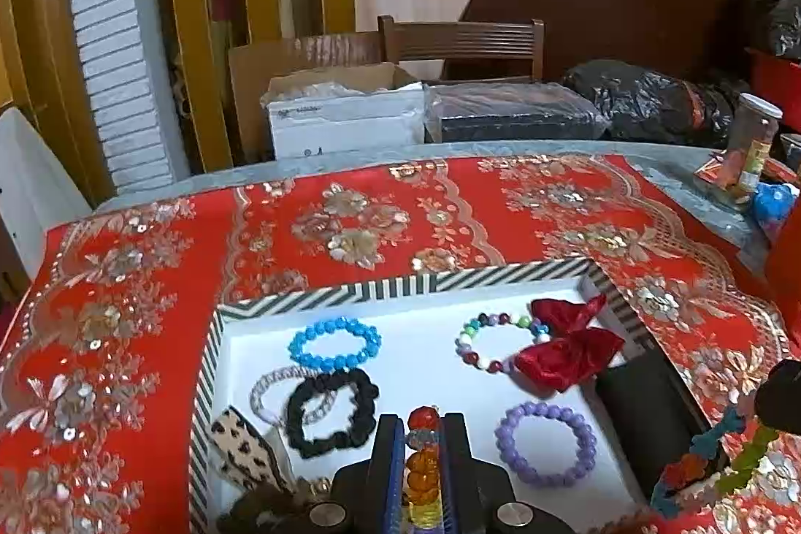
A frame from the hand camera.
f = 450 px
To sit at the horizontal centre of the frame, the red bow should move left.
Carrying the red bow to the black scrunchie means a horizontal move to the left in the frame.
